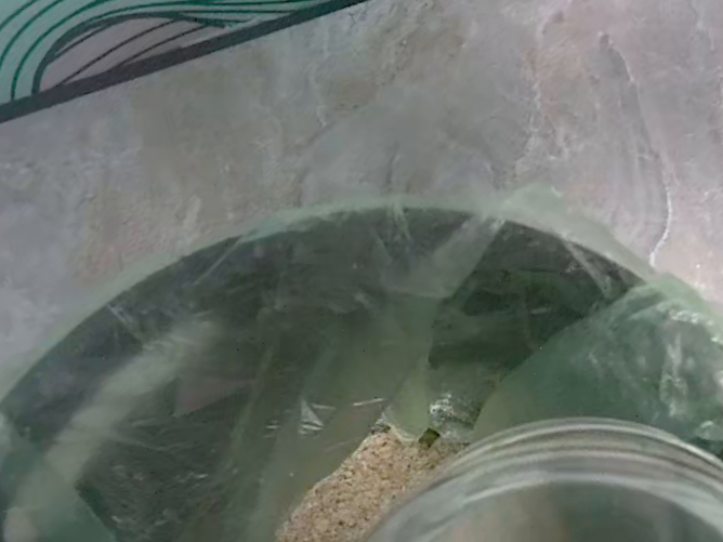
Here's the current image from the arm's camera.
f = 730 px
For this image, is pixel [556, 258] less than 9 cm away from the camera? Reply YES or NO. NO.
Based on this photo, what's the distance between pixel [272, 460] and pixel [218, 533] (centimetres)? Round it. It's about 3 cm.
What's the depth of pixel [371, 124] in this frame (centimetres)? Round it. I'd estimate 47 cm.
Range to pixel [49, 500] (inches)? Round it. I'd estimate 7 in.
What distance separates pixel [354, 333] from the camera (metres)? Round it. Roughly 0.19 m.
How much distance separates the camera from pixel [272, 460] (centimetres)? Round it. It's 21 cm away.
